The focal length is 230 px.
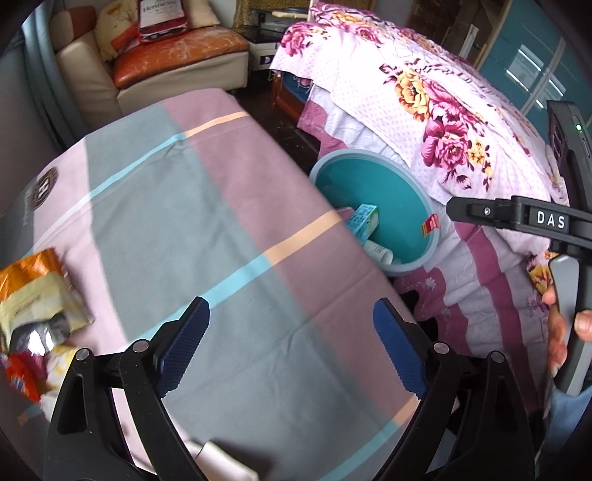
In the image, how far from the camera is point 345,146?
59.0 centimetres

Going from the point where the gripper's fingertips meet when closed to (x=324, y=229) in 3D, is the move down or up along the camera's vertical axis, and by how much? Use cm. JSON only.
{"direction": "up", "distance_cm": 4.6}

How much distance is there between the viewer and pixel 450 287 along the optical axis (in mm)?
444

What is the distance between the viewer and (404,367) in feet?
0.24

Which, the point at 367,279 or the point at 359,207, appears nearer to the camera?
the point at 367,279

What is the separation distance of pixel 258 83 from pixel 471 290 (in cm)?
151.9

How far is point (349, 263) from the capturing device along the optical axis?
218 millimetres

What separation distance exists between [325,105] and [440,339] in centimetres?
77.1

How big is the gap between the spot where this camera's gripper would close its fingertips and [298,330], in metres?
0.07

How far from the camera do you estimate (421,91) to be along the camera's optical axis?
0.34 metres

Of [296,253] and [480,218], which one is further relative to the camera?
[296,253]

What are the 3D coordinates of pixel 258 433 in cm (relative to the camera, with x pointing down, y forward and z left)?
(16.4, 14.0, 2.7)

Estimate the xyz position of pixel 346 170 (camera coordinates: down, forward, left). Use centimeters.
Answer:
(-13.5, 40.8, -10.7)

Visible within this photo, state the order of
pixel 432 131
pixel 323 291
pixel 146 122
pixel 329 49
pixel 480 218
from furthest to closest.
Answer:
pixel 329 49
pixel 432 131
pixel 146 122
pixel 323 291
pixel 480 218

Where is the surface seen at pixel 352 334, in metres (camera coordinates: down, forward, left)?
(0.085, 0.189, -0.056)

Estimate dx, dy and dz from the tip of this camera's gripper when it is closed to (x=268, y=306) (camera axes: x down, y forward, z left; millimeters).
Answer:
(22, 59, 19)

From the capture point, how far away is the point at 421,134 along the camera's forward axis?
0.37 metres

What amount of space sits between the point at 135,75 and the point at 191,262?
973 millimetres

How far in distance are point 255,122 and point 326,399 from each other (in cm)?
34.6

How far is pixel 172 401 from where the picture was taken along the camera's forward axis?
14.0 centimetres

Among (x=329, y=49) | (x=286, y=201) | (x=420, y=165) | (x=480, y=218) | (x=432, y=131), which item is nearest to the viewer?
(x=480, y=218)

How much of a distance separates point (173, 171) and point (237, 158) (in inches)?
3.15

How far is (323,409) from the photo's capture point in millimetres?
156

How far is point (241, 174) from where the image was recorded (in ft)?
0.80

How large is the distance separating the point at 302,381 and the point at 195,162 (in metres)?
0.26

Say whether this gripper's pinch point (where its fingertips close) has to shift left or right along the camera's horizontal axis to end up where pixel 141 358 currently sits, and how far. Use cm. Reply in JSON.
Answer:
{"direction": "left", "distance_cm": 5.2}

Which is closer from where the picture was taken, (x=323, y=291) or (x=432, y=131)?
(x=323, y=291)
